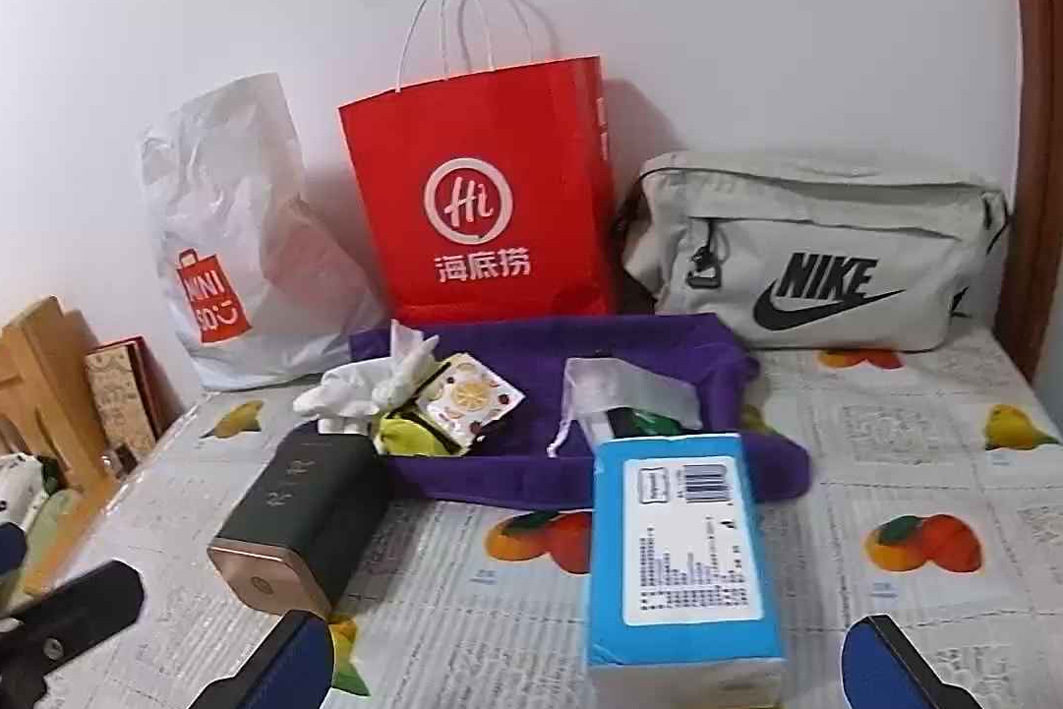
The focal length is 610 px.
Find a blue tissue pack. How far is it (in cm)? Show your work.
Position in the image: (680, 572)
Edge pixels: (588, 579), (765, 571)
Size in pixels = √((765 − 588)² + (579 − 571)²) = 177 px
Actual size ≈ 8.6 cm
Depth = focal length × actual size / size in pixels = 610 × 8.6 / 177 = 29.6 cm
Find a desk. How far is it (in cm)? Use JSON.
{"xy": [1020, 562], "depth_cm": 31.6}
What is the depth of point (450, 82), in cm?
45.3
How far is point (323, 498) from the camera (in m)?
0.358
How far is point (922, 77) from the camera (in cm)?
49.0
